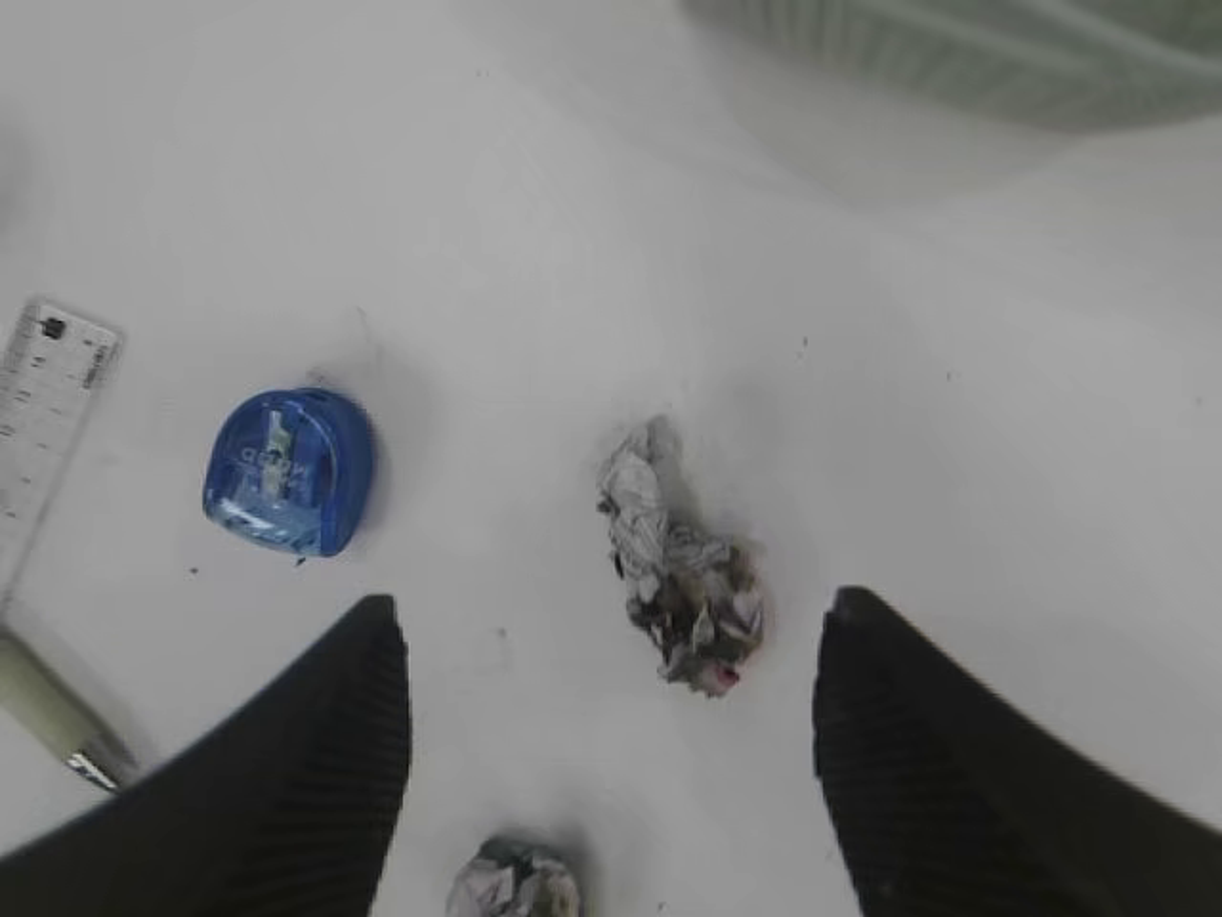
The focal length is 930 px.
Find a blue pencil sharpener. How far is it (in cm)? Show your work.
Position in the image: (291, 469)
Edges: (271, 548), (311, 388)
Span in the image = sqrt((311 - 271)^2 + (548 - 388)^2) = 165 px
Actual span ≈ 4.1 cm
Distance from the camera = focal length * actual span / span in the image = 930 * 4.1 / 165 = 23.1 cm
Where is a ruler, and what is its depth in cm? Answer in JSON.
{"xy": [58, 352], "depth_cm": 25.4}
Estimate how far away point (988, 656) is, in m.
0.228
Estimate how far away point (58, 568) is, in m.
0.258
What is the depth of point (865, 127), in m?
0.225
